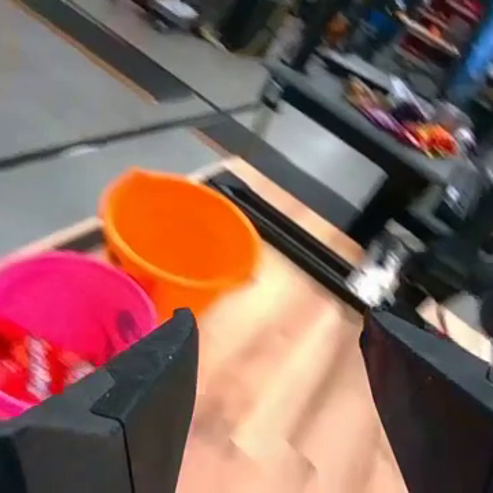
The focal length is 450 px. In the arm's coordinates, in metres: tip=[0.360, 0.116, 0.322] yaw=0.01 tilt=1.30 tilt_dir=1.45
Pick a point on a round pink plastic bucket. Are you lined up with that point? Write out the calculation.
Round pink plastic bucket: at (60, 293)
Spot straight below the gripper: below the image
Error right in the image: about -0.079 m
Error up in the image: about 0.217 m
Image right, in the arm's axes = (cos(yaw), sin(yaw)) = (cos(0.01), sin(0.01)) = (1.000, 0.010)
Image up, in the arm's axes = (-sin(yaw), cos(yaw)) = (-0.010, 1.000)
Move = error right * image right + error up * image up = -0.079 * (1.000, 0.010) + 0.217 * (-0.010, 1.000) = (-0.081, 0.216) m
Goal = tip + move = (0.360, 0.116) + (-0.081, 0.216) = (0.279, 0.332) m
Length of the move = sqrt((-0.081)^2 + 0.216^2) = 0.231 m
Lined up (within 0.02 m)? 0.231 >= 0.02, so no
